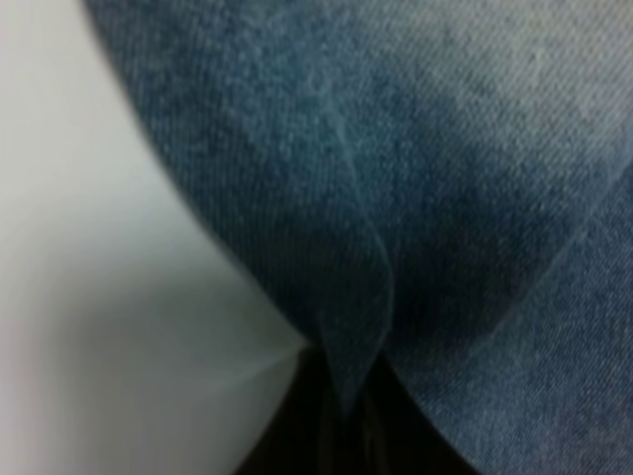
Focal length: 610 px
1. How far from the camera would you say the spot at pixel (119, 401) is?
The spot at pixel (119, 401) appears at a camera distance of 0.120 meters.
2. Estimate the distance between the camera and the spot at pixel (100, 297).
The spot at pixel (100, 297) has a depth from the camera of 0.109 meters.
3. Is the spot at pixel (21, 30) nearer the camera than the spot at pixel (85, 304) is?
yes
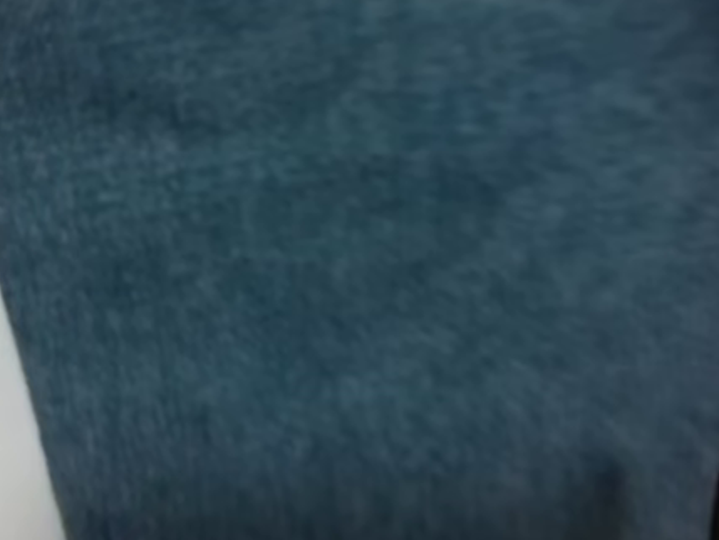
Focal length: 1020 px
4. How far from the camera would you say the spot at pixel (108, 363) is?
The spot at pixel (108, 363) appears at a camera distance of 0.139 meters.
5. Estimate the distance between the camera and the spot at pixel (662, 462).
The spot at pixel (662, 462) has a depth from the camera of 0.161 meters.
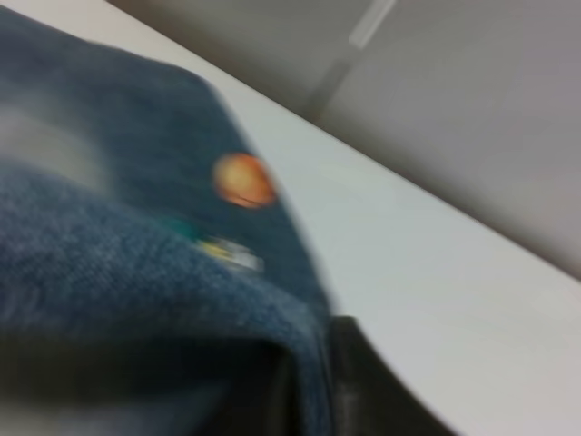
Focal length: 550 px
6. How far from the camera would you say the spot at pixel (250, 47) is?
The spot at pixel (250, 47) appears at a camera distance of 0.320 meters.
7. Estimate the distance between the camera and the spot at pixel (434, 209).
The spot at pixel (434, 209) has a depth from the camera of 0.314 meters.
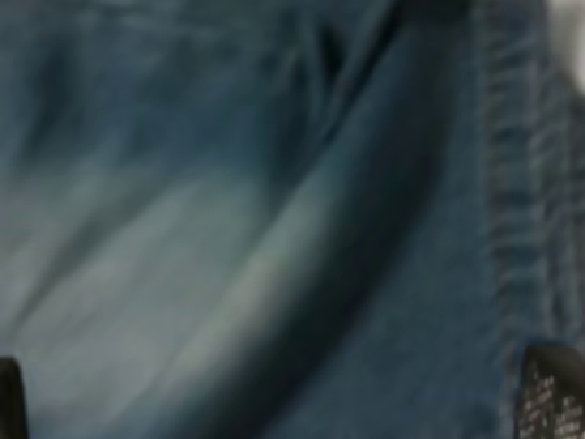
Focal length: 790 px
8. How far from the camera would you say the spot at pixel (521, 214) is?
The spot at pixel (521, 214) appears at a camera distance of 0.271 meters.
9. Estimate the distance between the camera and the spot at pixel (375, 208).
The spot at pixel (375, 208) has a depth from the camera of 0.267 meters.
